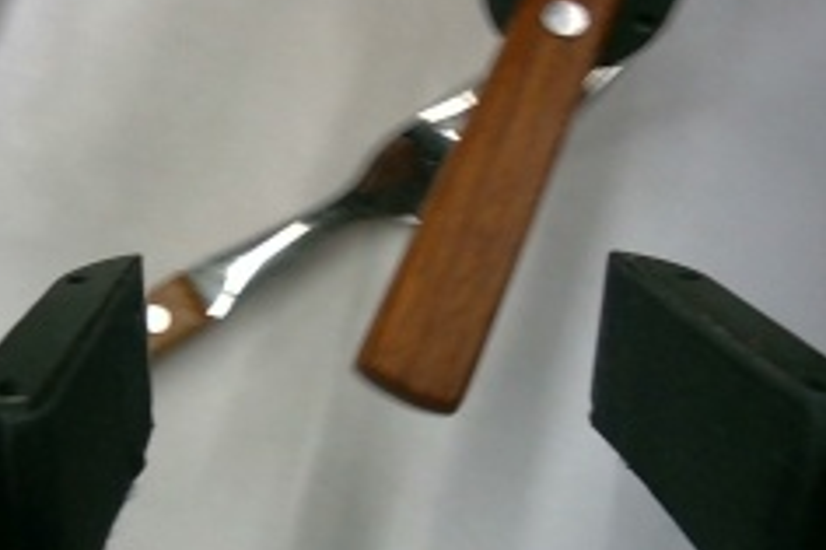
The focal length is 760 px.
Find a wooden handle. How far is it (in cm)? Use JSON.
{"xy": [425, 338], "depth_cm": 10.6}
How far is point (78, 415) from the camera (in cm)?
7.4
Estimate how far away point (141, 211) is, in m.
0.180
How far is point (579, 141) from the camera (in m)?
0.171
